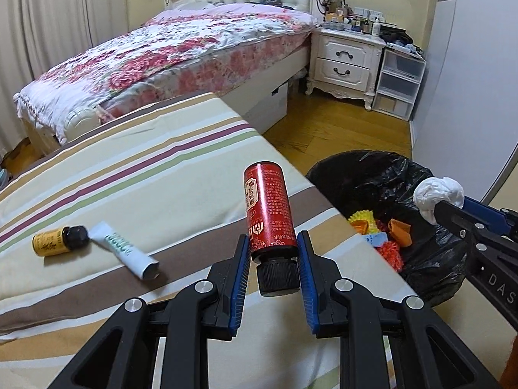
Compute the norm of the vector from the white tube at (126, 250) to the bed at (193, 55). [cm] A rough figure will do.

~71 centimeters

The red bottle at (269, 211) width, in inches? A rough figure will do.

~1 inch

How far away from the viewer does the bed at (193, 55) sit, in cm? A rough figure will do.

~66 centimeters

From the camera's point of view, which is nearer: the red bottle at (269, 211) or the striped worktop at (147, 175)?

The red bottle

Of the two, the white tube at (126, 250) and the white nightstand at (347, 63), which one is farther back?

The white nightstand

